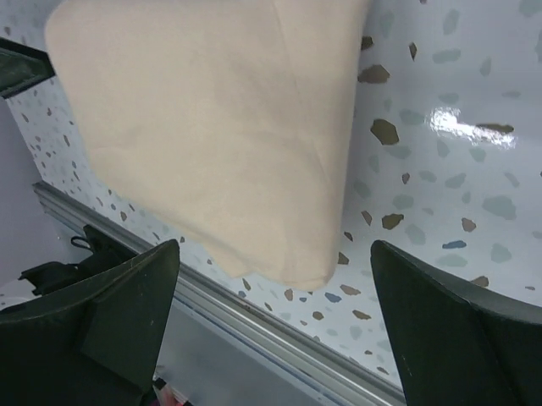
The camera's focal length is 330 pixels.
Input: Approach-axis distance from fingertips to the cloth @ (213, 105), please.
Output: roughly 4.3 in
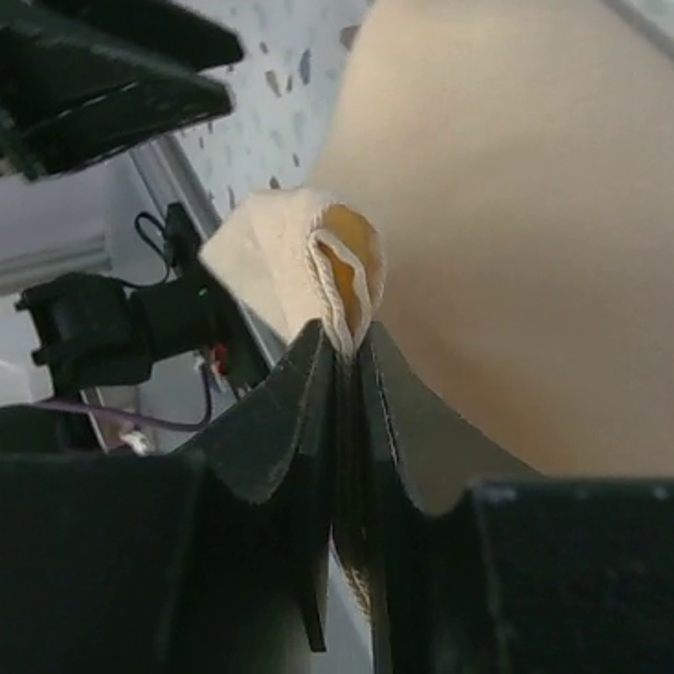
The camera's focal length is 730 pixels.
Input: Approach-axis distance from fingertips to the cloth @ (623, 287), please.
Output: roughly 1.8 in
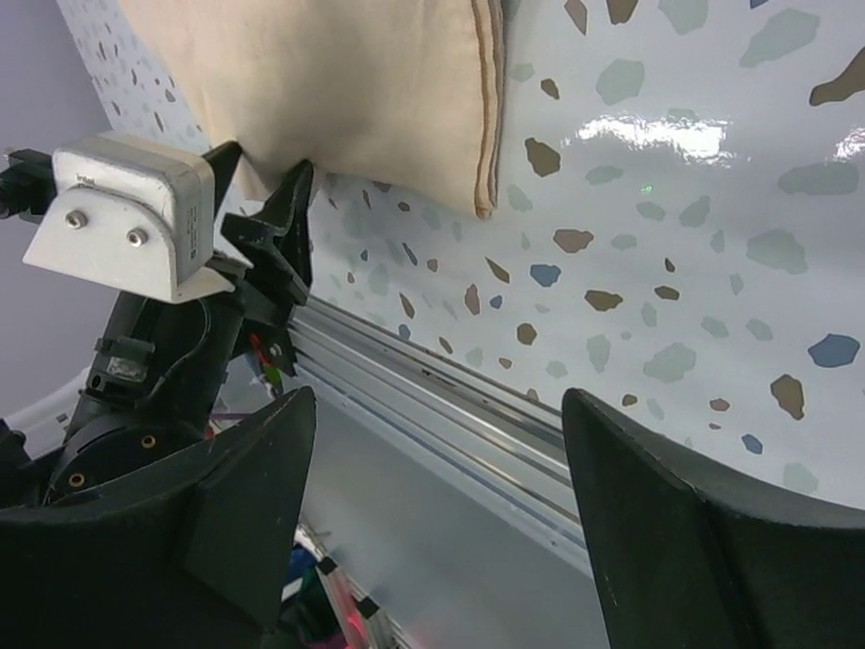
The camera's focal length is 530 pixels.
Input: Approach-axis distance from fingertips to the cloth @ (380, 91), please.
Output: roughly 6.2 in
